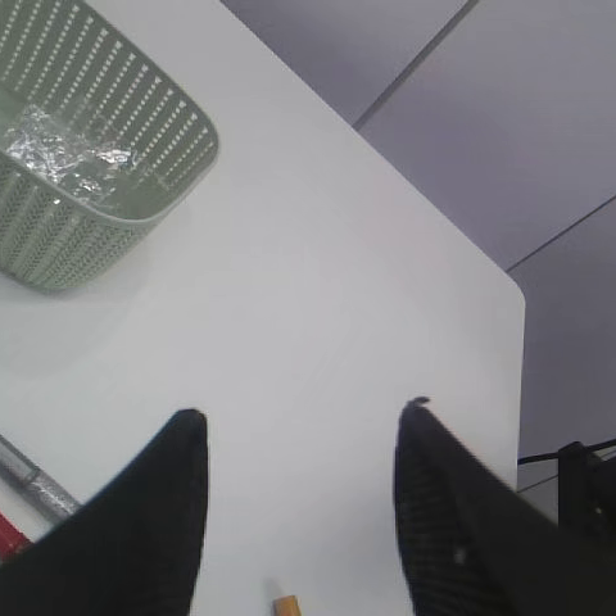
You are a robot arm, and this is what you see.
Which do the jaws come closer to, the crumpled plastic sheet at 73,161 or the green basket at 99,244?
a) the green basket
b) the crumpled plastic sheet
a) the green basket
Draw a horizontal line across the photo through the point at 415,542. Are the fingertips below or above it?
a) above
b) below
a) above
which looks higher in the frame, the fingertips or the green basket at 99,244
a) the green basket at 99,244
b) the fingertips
a) the green basket at 99,244
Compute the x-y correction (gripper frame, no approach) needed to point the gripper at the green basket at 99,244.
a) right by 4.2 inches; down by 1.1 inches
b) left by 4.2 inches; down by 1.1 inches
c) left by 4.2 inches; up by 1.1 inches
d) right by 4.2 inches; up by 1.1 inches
b) left by 4.2 inches; down by 1.1 inches
